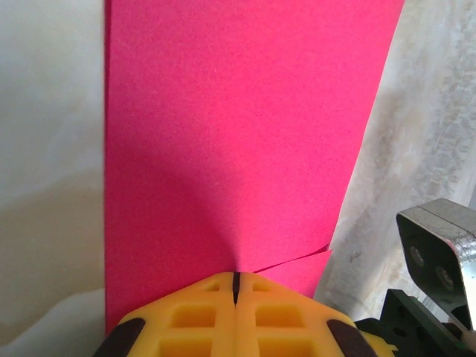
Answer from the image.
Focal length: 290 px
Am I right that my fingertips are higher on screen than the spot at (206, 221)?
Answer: No.
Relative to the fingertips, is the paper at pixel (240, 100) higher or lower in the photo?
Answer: The paper at pixel (240, 100) is higher in the photo.
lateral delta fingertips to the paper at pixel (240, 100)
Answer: Right: 1 millimetre.
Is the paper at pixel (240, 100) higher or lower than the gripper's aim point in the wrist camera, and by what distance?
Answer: Up: 58 millimetres.
